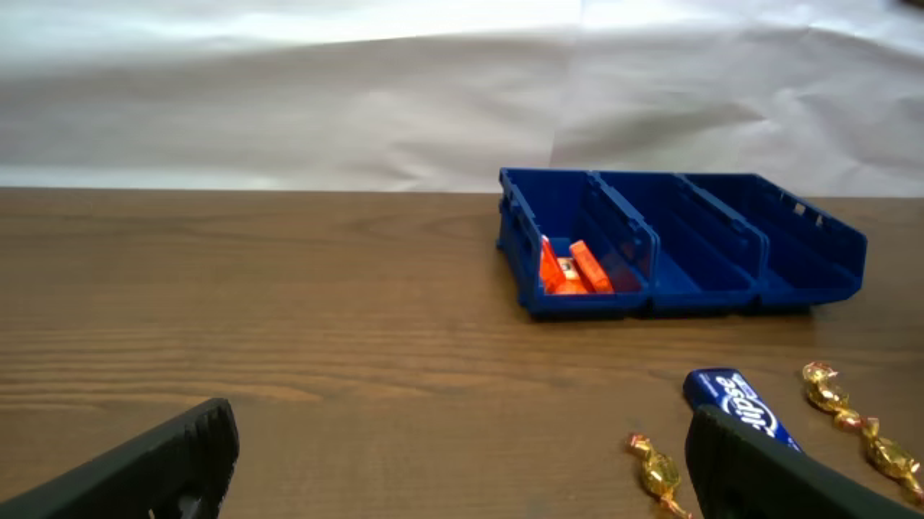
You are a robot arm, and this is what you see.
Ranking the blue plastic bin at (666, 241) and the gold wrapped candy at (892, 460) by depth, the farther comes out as the blue plastic bin.
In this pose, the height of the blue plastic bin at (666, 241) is 8.3 cm.
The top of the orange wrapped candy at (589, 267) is 4.0 cm above the table.
